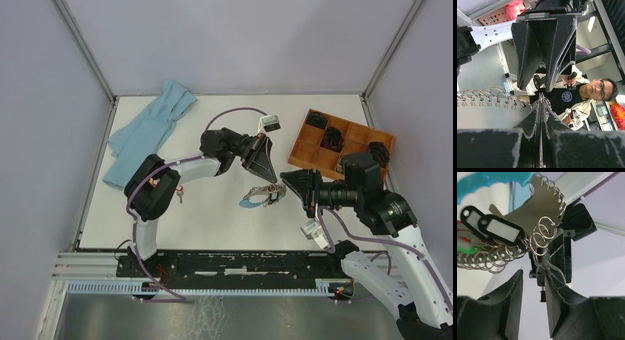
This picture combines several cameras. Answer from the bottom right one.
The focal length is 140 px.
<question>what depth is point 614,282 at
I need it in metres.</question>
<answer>Approx. 0.830 m</answer>
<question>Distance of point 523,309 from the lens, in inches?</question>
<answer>Approx. 27.7 in</answer>
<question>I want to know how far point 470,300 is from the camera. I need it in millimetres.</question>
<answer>Approx. 33 mm</answer>
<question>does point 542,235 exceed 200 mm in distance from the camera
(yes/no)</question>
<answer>No</answer>
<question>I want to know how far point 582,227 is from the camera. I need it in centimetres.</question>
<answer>Approx. 27.2 cm</answer>
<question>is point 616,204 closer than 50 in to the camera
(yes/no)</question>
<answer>Yes</answer>
